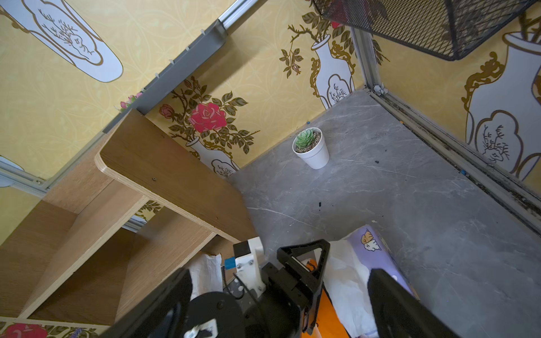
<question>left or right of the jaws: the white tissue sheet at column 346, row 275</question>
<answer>right</answer>
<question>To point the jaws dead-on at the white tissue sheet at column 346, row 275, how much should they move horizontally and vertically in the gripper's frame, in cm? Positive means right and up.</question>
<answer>(11.3, -19.3)</answer>
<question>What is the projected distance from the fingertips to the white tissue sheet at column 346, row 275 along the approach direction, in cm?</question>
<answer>14.4</answer>
